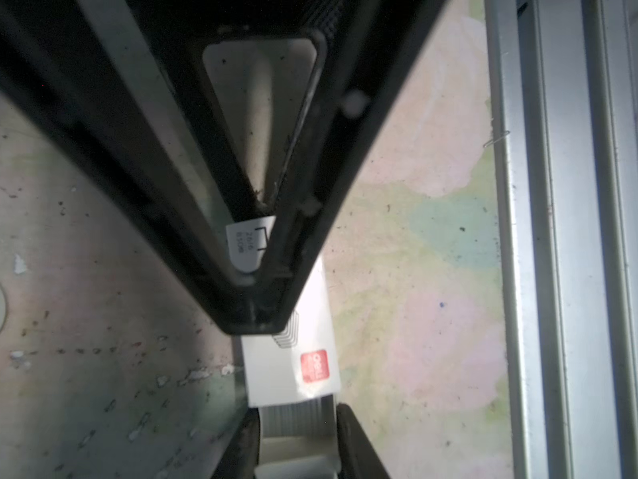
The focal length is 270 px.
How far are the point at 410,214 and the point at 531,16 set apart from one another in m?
0.101

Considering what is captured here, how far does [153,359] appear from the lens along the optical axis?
0.297 feet

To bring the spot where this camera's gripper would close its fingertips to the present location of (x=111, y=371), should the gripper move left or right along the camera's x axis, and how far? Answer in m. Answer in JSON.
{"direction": "left", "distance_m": 0.066}

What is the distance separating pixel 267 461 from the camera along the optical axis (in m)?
0.074

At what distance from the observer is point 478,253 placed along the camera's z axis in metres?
0.115

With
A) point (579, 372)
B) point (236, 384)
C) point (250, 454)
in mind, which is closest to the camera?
point (250, 454)

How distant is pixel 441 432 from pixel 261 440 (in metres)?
0.069

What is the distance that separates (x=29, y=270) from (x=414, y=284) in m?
0.145

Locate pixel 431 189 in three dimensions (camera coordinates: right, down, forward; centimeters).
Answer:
(4.5, -1.8, 11.6)

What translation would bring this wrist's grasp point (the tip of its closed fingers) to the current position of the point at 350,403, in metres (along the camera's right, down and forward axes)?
(0.020, 0.000, 0.009)

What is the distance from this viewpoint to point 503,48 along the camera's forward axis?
13.0cm

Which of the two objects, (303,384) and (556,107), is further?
(556,107)

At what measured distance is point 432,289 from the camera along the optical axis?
0.110 metres

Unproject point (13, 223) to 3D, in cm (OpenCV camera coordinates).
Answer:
(-11.3, -0.6, 9.0)

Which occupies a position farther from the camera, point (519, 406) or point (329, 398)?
point (519, 406)

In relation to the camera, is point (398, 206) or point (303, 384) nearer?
point (303, 384)

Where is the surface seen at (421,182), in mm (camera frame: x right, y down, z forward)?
(41, -21, 115)

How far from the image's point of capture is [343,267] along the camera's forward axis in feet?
0.346

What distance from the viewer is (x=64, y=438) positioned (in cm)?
8.3

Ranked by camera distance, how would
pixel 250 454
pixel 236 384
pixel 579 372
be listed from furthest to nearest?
pixel 579 372, pixel 236 384, pixel 250 454

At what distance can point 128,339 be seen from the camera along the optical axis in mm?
90

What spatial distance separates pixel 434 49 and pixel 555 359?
0.425 ft

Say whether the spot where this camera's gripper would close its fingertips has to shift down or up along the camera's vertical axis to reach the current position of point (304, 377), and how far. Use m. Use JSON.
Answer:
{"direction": "up", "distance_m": 0.019}

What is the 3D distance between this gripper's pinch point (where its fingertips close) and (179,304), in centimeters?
5.6

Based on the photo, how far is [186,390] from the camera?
3.56 inches

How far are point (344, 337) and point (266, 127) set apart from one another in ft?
0.271

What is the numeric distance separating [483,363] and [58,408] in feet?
0.525
